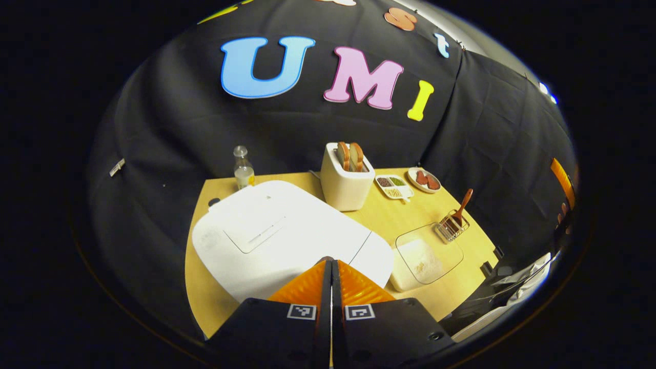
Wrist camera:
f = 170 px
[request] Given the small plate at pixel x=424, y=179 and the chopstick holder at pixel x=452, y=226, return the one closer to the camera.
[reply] chopstick holder
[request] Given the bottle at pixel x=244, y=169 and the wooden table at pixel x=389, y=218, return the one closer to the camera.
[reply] bottle
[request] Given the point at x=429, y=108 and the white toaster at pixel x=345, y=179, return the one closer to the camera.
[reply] white toaster at pixel x=345, y=179
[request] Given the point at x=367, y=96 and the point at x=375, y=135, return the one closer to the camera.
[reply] point at x=367, y=96
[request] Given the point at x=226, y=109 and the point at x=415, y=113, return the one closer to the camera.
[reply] point at x=226, y=109
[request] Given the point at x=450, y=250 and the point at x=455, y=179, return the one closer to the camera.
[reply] point at x=450, y=250
